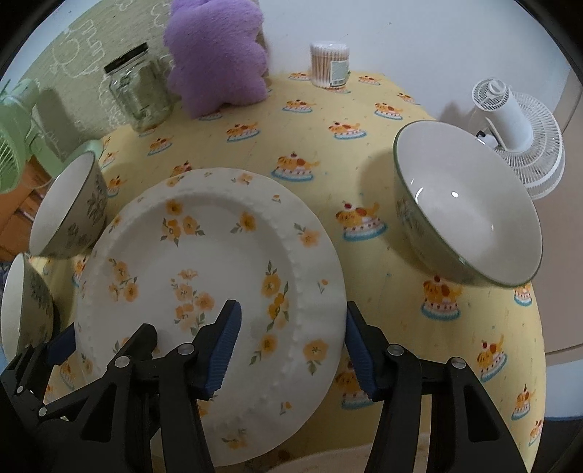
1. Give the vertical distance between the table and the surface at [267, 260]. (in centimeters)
2.1 centimeters
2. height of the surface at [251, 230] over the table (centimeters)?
2.4 centimeters
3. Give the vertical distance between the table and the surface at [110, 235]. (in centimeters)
3.2 centimeters
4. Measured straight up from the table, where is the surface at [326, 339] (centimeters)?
3.4 centimeters
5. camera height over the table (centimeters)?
14.5 centimeters
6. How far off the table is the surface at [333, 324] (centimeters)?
3.5 centimeters
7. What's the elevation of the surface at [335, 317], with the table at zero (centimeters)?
3.5 centimeters
